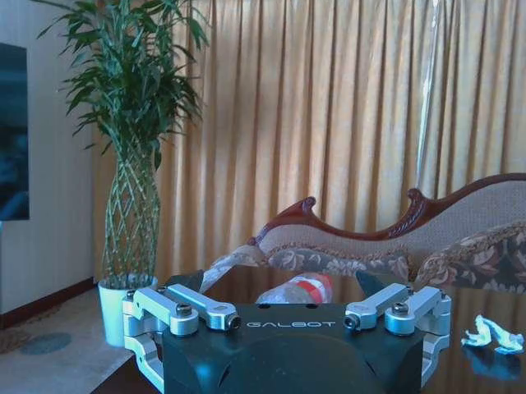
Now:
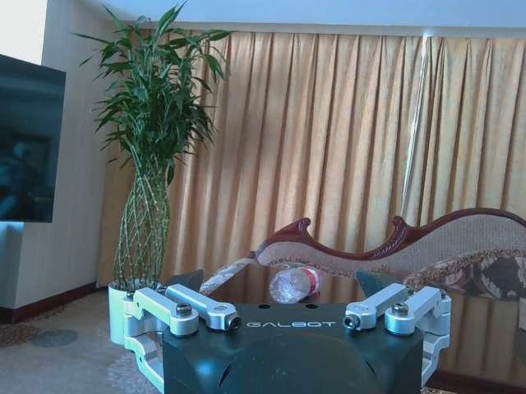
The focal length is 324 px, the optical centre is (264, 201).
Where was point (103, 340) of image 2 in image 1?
[98, 342]
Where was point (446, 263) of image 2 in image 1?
[474, 239]
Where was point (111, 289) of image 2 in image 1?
[101, 288]
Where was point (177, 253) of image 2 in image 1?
[174, 242]
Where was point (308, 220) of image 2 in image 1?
[313, 199]
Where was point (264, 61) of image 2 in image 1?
[254, 24]
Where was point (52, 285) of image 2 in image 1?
[42, 285]
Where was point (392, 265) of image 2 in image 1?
[410, 245]
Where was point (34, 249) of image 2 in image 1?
[17, 249]
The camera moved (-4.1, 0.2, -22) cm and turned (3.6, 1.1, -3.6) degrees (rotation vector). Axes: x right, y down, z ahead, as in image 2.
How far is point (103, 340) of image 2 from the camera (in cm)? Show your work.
Match in image 1: (98, 342)
Lens distortion: small
With the camera's turn undone = (98, 342) rotated by (-3.6, -1.1, 3.6) degrees = (75, 357)
Disparity in x = 75 − 103 = -28 px
Pixels from centre = 75 − 264 = -189 px
Depth = (focal length × move right − pixels from centre × move ahead) / disparity = (324 × (-4.1) − (-189) × (-22)) / (-28) = (-1328.4 − 4158) / (-28) = -5486.4 / (-28) = 195.9 cm
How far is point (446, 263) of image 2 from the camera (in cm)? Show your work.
Match in image 1: (474, 239)
Lens distortion: small
With the camera's turn undone = (474, 239) rotated by (-3.6, -1.1, 3.6) degrees = (464, 272)
Disparity in x = 464 − 446 = 18 px
Pixels from centre = 464 − 264 = 200 px
Depth = (focal length × move right − pixels from centre × move ahead) / disparity = (324 × (-4.1) − 200 × (-22)) / 18 = (-1328.4 − (-4400)) / 18 = 3071.6 / 18 = 170.6 cm
